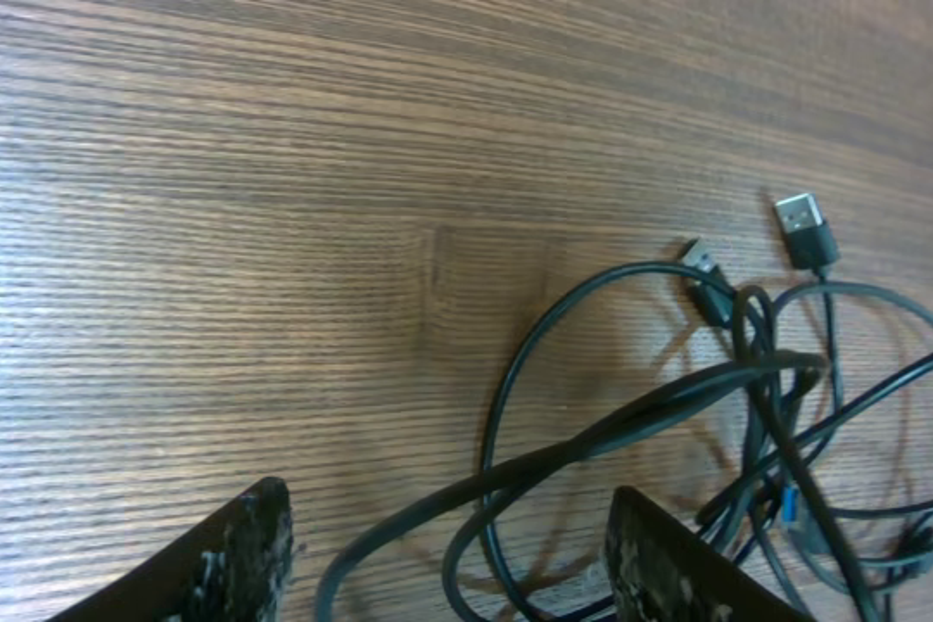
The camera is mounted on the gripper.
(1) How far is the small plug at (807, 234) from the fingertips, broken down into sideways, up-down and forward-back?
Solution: 134 mm to the right, 6 mm up and 133 mm forward.
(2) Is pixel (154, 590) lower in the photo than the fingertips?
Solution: Yes.
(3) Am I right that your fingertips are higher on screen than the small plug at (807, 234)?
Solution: No.
